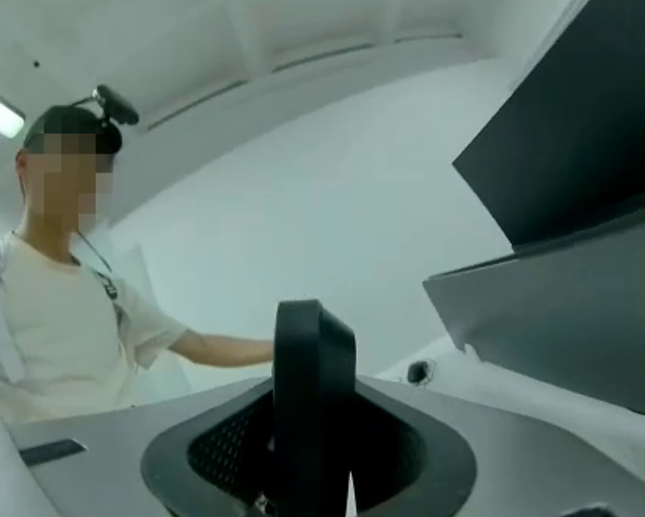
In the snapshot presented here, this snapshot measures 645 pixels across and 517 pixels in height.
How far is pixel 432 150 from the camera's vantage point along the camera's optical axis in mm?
1748

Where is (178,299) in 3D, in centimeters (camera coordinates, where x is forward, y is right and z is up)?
(158.1, -106.1, -30.3)

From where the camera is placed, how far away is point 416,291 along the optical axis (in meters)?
1.524

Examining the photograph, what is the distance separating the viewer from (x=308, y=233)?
1.641 m

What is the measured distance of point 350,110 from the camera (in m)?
1.878

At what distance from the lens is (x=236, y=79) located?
2.127 meters

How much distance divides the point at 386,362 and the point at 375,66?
9.161ft

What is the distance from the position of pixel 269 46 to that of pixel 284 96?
28.01 inches

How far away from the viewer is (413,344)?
1458 mm

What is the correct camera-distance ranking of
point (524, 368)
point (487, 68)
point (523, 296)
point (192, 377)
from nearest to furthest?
point (523, 296) < point (524, 368) < point (192, 377) < point (487, 68)

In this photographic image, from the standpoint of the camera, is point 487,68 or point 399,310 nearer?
point 399,310

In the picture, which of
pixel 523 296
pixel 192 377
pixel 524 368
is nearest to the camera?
pixel 523 296

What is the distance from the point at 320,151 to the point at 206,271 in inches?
49.65

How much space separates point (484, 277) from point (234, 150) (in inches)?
80.26

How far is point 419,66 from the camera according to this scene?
6.706 feet

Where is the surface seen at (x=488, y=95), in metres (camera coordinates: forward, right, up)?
(1.886, 1.737, 1.693)

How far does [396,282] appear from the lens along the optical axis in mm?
1544

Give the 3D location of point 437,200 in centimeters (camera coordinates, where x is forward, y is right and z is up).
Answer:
(164.5, 85.2, 43.1)

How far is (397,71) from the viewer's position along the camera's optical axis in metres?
2.047

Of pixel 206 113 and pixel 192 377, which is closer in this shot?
pixel 192 377

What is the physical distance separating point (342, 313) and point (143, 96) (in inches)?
111.82

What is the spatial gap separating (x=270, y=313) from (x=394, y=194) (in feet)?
3.995

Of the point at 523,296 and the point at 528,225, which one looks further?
the point at 528,225
